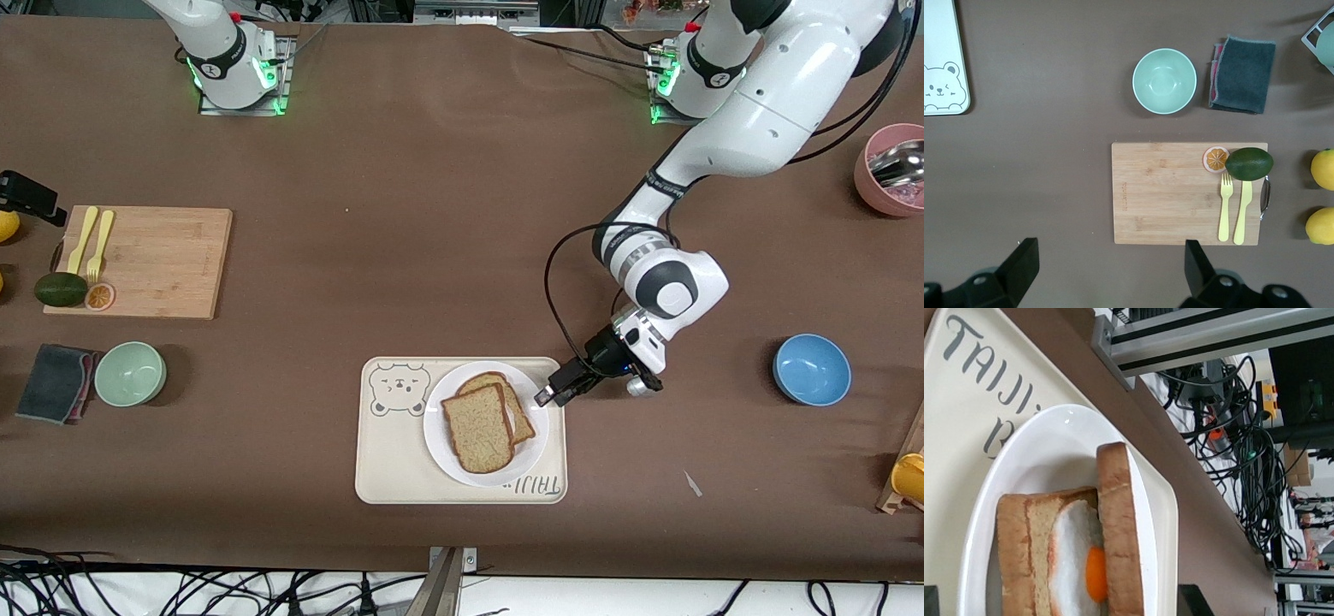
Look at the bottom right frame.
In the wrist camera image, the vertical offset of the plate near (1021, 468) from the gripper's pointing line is 4.0 cm up.
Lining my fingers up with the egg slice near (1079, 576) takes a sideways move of 0.7 cm to the right.
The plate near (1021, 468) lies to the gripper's left.
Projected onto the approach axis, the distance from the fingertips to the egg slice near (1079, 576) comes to 6.8 cm.
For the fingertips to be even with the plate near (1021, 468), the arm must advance 7.4 cm.
